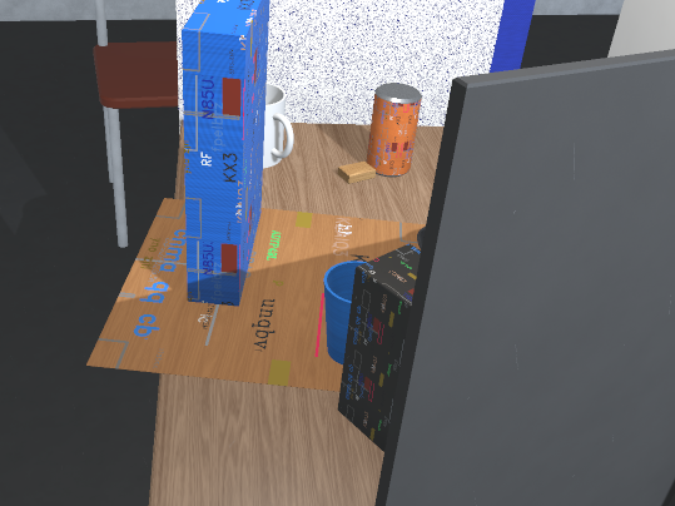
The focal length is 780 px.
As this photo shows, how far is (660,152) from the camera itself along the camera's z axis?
1.055ft

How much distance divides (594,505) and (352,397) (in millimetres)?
266

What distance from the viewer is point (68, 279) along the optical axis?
81.99 inches

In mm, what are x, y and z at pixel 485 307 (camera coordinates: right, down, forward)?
(61, 22, 322)

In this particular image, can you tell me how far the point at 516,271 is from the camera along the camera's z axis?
0.32m

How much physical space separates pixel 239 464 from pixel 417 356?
40.3 cm

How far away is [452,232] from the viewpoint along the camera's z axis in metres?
0.29

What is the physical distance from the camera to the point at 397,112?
107.3cm

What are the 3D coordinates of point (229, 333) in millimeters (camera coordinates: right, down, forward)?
(-113, 85, 816)

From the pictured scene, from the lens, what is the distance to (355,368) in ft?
2.28

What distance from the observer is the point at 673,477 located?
53.2cm

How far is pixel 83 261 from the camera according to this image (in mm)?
2158

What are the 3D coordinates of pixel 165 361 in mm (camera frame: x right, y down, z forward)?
(-171, 108, 773)

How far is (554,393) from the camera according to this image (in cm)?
38.9
